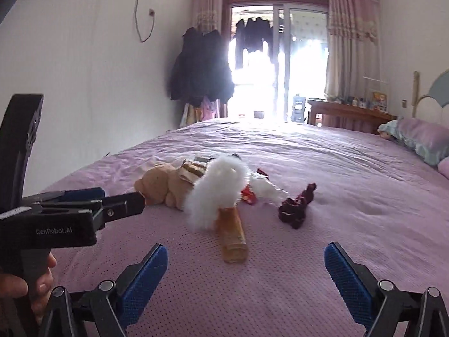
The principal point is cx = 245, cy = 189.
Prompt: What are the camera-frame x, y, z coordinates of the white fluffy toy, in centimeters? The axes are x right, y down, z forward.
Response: -3.6, -0.2, 27.0

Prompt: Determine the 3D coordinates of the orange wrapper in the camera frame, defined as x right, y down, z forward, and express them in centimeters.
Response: -1.3, 5.4, 23.2

